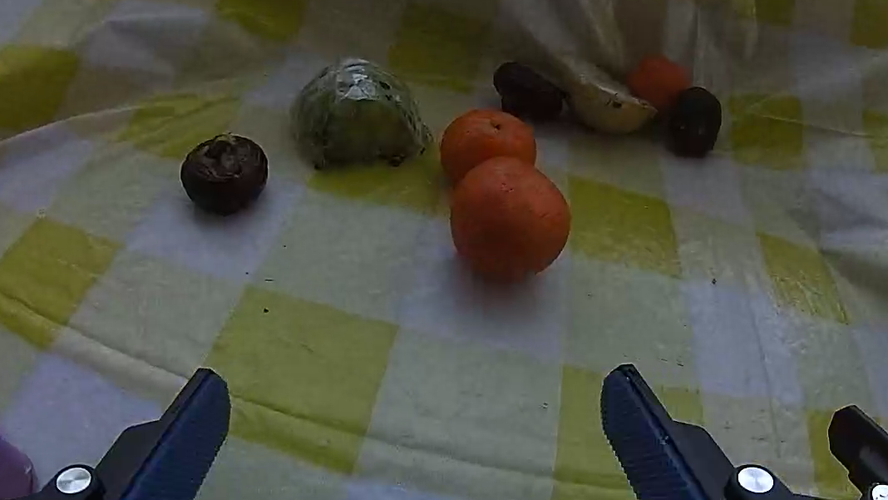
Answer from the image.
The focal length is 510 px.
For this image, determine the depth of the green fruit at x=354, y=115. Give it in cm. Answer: 22 cm.
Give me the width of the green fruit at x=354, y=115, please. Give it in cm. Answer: 6 cm.
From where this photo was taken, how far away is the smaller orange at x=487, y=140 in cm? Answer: 21 cm.
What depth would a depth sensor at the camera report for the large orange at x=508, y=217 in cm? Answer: 17 cm.
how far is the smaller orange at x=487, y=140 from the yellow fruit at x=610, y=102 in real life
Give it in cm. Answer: 9 cm.
